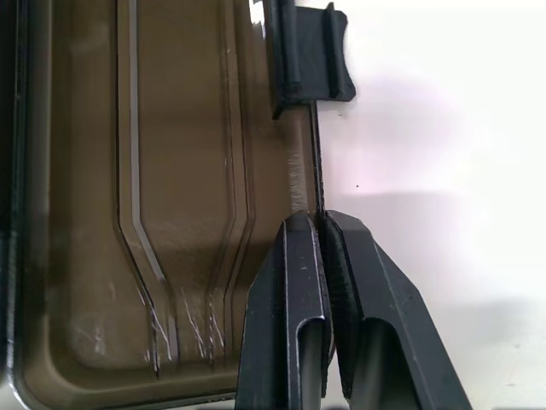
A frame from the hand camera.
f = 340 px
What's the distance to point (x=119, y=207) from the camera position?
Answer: about 97 mm
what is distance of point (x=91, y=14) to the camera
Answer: about 104 mm
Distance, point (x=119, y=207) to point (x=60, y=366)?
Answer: about 44 mm
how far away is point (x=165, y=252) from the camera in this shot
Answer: about 96 mm
